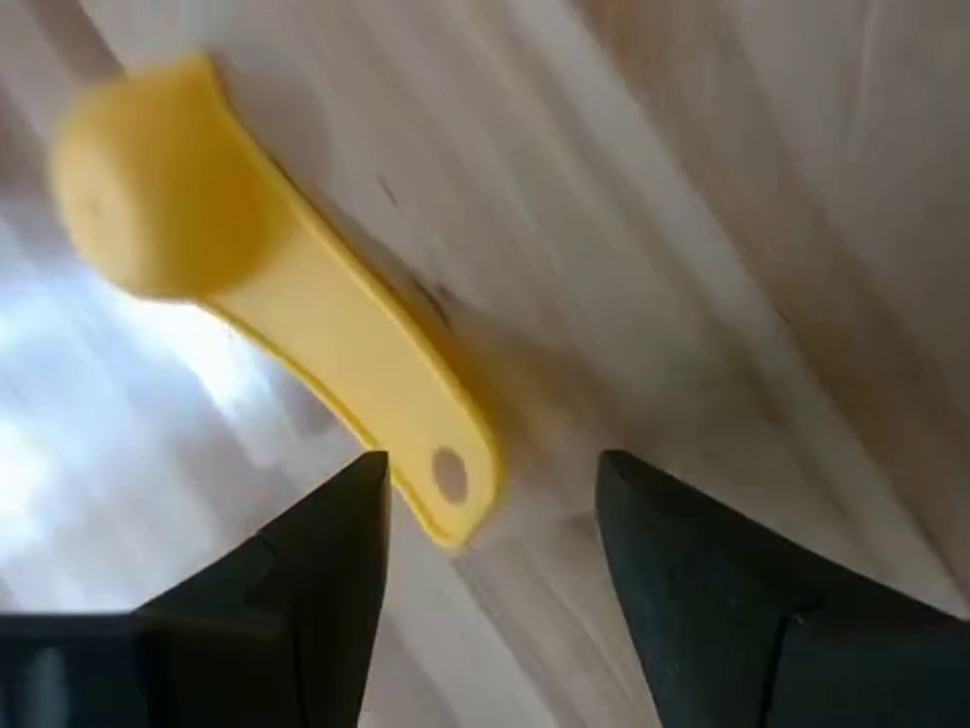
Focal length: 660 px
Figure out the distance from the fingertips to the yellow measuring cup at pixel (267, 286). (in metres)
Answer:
0.07 metres
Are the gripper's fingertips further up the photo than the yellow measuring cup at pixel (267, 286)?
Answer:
no
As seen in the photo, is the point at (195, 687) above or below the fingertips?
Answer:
below
